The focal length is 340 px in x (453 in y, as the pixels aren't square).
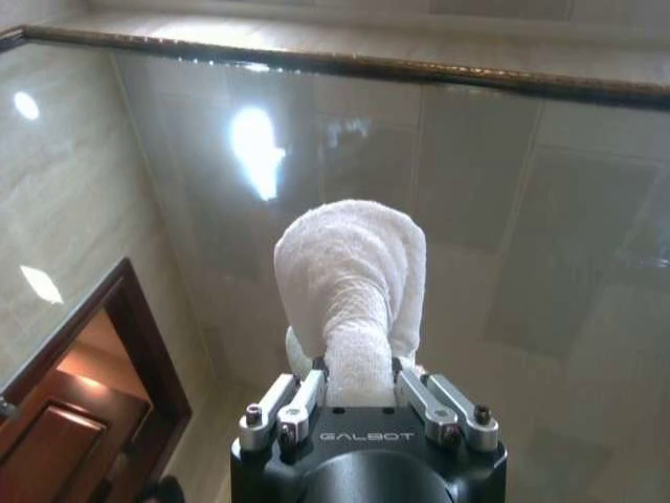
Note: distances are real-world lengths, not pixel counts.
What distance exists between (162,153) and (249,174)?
362 millimetres

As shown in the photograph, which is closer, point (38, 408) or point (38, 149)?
point (38, 149)

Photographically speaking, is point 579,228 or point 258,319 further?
point 258,319

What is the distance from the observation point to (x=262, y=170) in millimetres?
1181

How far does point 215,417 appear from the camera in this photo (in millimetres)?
1745

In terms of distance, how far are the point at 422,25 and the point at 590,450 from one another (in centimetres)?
137.6

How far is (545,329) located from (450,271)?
1.172 ft

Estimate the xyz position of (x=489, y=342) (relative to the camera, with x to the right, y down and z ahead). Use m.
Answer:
(0.551, 0.233, 1.241)

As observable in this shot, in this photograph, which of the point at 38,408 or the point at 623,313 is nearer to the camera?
the point at 623,313

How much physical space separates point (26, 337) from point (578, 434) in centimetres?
190.4

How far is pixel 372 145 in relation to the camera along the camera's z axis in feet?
3.362

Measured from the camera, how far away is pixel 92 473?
4.830 ft

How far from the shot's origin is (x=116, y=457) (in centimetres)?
151.5

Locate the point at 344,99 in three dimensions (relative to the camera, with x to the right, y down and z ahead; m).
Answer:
(0.018, -0.343, 0.986)

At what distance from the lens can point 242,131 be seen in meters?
1.133

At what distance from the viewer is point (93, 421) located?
5.304 feet

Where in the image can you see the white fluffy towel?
(357,284)

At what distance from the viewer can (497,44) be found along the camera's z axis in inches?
28.87
